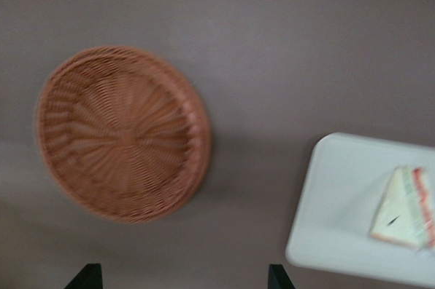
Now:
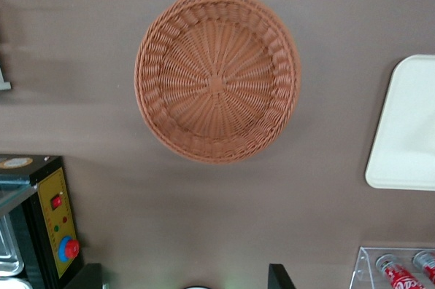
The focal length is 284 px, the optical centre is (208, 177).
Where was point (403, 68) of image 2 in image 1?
[325, 144]
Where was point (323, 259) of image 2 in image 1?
out of view
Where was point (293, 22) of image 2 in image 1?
[211, 85]
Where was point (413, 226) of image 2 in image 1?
out of view
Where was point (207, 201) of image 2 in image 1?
[119, 256]
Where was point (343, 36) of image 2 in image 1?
[263, 104]
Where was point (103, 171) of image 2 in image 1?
[9, 211]
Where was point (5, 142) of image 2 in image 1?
out of view
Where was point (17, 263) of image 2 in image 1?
out of view
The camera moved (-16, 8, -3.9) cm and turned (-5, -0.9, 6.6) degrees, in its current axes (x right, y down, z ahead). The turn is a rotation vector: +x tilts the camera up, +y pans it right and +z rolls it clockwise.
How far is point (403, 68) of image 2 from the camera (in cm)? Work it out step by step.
Same point in image 1: (325, 144)
Lens distortion: small
Corrected for the turn = (325, 144) rotated by (5, 0.9, -6.6) degrees = (326, 104)
Parallax in x = 326 - 403 = -77 px
Pixels from centre = 326 - 208 = 118 px
Depth = (focal length * move right - pixels from centre * move ahead) / parallax = (284 * (-16) - 118 * (-3.9)) / (-77) = (-4544 - (-460.2)) / (-77) = -4083.8 / (-77) = 53.0 cm
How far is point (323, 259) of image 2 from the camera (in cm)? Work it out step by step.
Same point in image 1: out of view, so can't triangulate
Depth by eye ~ 70.2 cm
